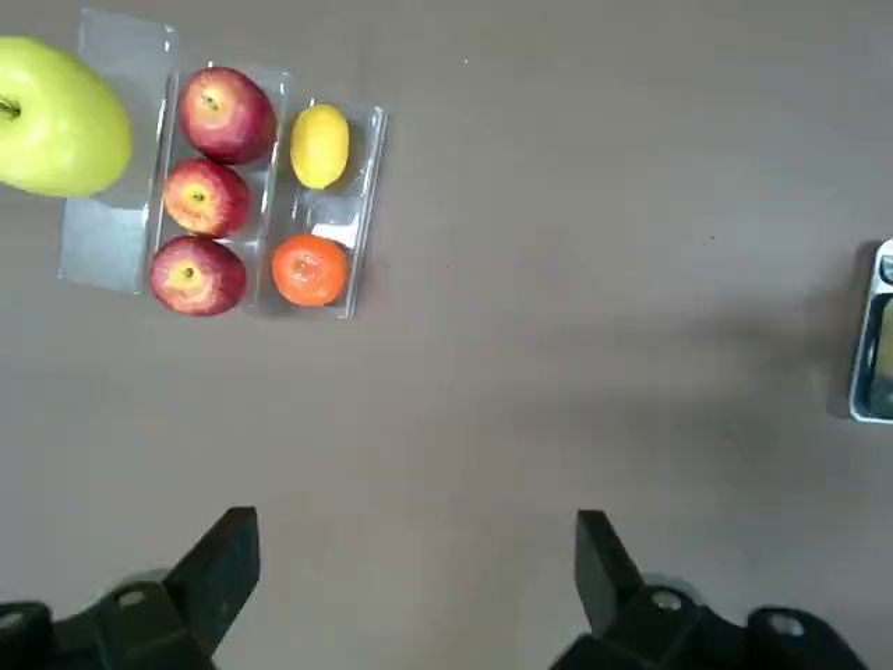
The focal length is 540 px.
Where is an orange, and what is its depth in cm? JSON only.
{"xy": [309, 261], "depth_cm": 54.4}
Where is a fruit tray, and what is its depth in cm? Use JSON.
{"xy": [116, 229], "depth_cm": 48.5}
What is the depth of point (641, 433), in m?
0.639
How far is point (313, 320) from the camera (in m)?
0.633
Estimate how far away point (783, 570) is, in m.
0.655
